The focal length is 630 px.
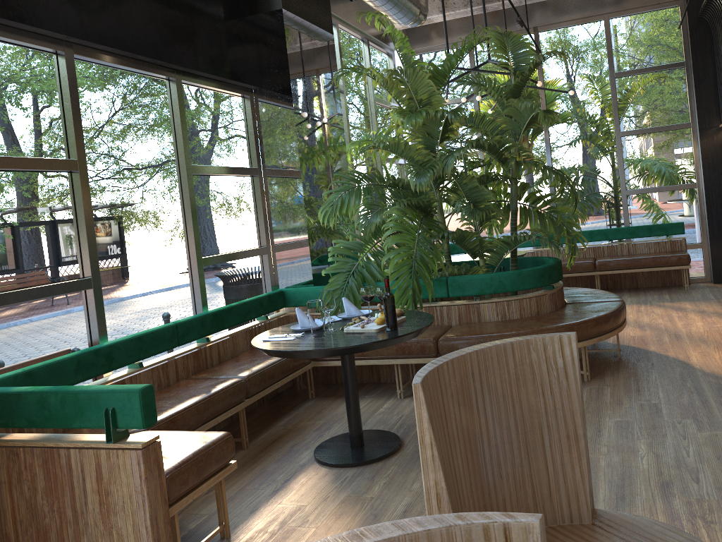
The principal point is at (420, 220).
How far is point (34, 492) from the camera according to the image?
2601 mm

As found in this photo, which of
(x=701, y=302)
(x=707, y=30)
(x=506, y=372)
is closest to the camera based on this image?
(x=506, y=372)

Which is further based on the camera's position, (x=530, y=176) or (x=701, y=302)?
(x=530, y=176)

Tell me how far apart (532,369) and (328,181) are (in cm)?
479

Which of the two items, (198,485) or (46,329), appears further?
(46,329)

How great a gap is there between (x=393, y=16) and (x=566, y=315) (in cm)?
380

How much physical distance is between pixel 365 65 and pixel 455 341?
4962 millimetres

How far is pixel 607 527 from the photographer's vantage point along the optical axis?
1.32m

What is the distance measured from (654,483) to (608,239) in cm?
593

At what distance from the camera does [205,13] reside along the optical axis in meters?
4.87

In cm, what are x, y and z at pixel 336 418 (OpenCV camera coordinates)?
(-59, 140, 444)

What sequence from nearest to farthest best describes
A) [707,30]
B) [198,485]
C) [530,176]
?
[198,485]
[707,30]
[530,176]

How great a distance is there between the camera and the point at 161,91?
4518 millimetres

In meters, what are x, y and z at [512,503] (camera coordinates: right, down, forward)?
(0.20, 0.60, 1.34)

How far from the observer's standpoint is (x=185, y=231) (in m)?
4.63

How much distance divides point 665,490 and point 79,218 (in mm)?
3501

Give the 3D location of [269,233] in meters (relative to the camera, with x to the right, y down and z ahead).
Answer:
(-1.35, 0.11, 5.61)

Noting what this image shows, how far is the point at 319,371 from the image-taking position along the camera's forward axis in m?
5.41

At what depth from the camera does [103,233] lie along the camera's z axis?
3.90m

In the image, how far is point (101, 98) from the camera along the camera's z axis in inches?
157

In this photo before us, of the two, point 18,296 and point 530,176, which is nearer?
point 18,296

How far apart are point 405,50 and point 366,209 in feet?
5.27

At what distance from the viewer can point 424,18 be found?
746 centimetres
